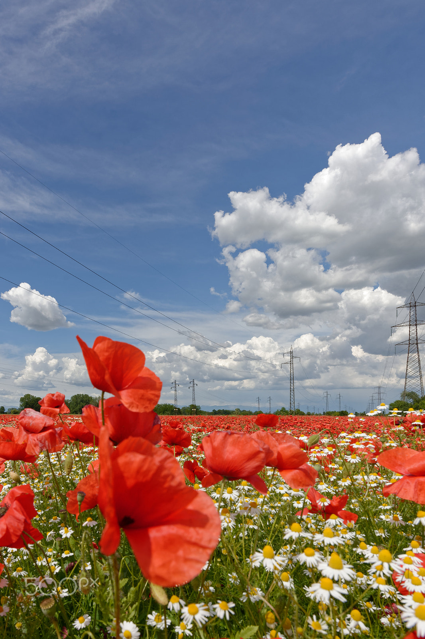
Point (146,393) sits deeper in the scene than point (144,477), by 6 centimeters.
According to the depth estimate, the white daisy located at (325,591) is 28 centimeters from the camera.
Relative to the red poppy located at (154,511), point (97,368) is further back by 5 centimeters.
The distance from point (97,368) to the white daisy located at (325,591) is 22 centimeters.
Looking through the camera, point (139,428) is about 25 centimeters away.
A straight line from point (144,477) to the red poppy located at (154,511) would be 2 centimeters long.
